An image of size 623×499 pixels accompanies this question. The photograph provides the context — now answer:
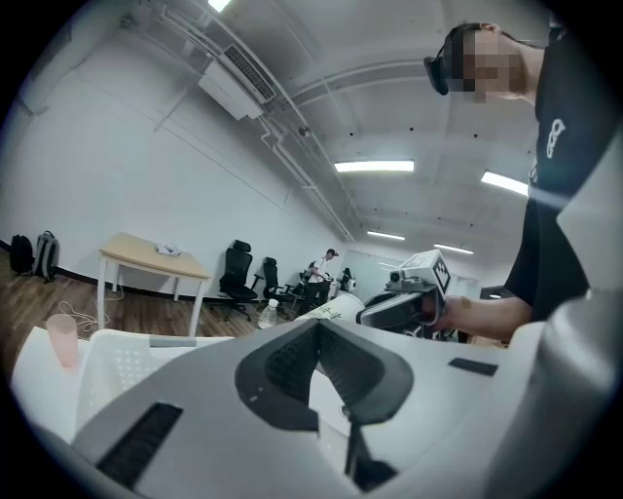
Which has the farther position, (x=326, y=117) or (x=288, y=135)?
(x=288, y=135)

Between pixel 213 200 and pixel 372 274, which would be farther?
pixel 372 274

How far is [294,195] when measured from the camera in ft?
10.858

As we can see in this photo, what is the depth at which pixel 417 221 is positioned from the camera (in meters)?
4.054

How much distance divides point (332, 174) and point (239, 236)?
2.596 metres

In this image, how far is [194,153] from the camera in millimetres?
1475

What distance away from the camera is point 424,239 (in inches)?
177.00

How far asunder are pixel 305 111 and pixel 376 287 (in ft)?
16.982

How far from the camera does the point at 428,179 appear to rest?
8.324 feet

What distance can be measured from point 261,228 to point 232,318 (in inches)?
65.85

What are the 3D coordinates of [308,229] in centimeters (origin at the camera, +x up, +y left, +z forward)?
(49.8, 17.8, 398.2)

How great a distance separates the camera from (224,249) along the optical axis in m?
2.197

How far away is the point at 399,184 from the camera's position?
3.075m

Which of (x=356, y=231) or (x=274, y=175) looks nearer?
(x=274, y=175)

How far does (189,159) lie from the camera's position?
57.05 inches

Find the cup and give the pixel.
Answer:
(333, 312)

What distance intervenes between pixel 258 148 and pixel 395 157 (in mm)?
2613

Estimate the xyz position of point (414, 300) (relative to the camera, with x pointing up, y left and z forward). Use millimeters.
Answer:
(-76, -143, 182)
